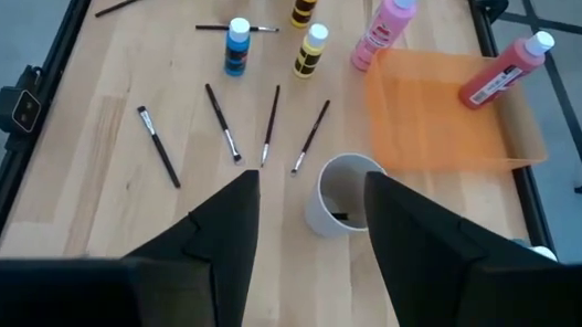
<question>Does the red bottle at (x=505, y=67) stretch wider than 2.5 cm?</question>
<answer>yes</answer>
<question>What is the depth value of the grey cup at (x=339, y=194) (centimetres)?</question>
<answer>about 48.1 cm</answer>
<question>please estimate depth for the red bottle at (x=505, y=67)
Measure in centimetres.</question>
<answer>about 54.1 cm</answer>
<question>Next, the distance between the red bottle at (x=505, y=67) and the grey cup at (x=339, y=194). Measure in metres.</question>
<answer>about 0.324 m</answer>
